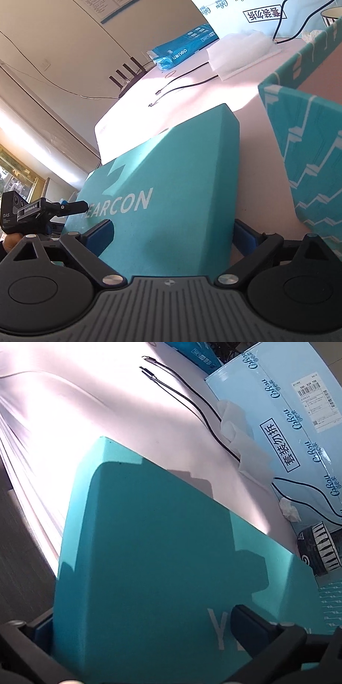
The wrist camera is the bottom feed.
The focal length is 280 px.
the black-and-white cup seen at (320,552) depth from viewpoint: 48.1 cm.
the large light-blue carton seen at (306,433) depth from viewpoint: 53.5 cm.
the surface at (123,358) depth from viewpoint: 29.9 cm.
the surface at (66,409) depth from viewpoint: 18.3 cm.
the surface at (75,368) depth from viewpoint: 21.2 cm.
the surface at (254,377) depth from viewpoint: 55.1 cm.
